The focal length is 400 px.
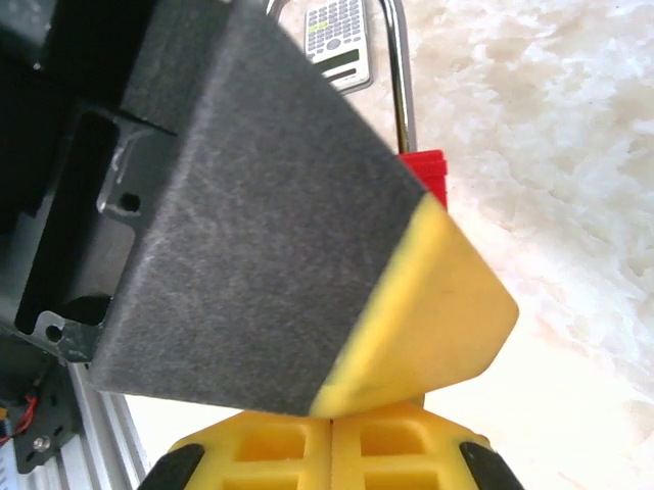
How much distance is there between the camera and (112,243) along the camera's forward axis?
0.07m

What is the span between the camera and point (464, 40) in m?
0.42

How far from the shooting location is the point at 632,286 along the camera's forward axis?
0.863ft

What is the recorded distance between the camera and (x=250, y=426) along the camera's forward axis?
0.07 metres

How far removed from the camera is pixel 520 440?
24.8 centimetres

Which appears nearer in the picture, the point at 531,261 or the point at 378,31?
the point at 531,261

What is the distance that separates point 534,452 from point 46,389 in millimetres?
446

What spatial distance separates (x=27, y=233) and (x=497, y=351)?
0.269 ft

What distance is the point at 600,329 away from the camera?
0.850 ft

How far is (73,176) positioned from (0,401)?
0.49 metres

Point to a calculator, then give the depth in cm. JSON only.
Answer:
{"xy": [337, 37], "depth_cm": 48.4}

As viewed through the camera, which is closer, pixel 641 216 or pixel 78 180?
pixel 78 180

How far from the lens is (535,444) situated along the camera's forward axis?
0.802 feet

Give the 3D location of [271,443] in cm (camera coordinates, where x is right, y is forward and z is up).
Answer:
(-1.0, 7.2, -3.5)

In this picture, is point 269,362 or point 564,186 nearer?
point 269,362

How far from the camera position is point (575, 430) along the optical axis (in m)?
0.24

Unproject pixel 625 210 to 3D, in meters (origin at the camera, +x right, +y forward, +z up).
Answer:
(0.215, 0.286, 0.028)

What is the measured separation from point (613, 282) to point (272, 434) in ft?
0.93
